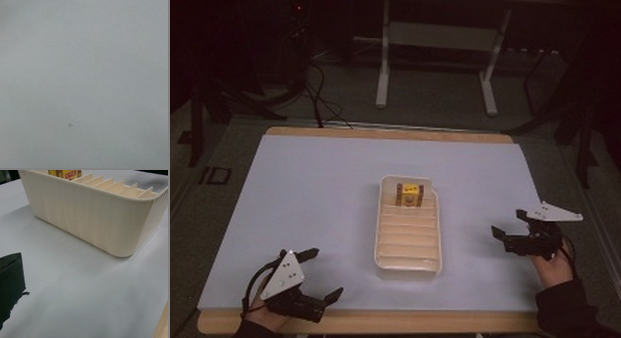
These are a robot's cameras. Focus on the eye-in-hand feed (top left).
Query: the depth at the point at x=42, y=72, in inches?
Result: The camera is 8.7 inches from the point at x=42, y=72.
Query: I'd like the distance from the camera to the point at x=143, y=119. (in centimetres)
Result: 20.1 centimetres from the camera.
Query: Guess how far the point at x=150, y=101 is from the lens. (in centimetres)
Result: Close to 20.8 centimetres.
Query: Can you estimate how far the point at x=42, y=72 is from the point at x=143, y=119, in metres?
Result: Roughly 0.066 metres.
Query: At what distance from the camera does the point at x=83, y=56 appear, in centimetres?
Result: It's about 22.9 centimetres away.
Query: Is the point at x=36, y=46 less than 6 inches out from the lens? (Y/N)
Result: N.
